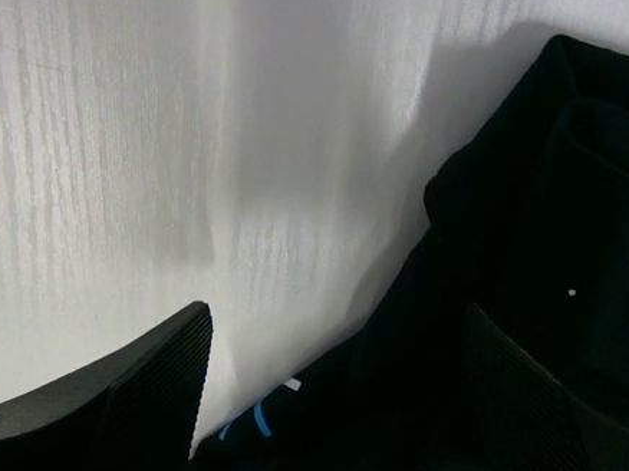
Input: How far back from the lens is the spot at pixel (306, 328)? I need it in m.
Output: about 0.177 m
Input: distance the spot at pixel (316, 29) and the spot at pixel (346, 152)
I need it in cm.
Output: about 3.2 cm
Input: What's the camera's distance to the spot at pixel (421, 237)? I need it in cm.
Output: about 16.2 cm
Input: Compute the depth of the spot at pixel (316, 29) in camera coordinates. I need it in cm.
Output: about 13.4 cm
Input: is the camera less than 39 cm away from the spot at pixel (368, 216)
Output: yes
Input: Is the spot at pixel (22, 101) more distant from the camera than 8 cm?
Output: yes
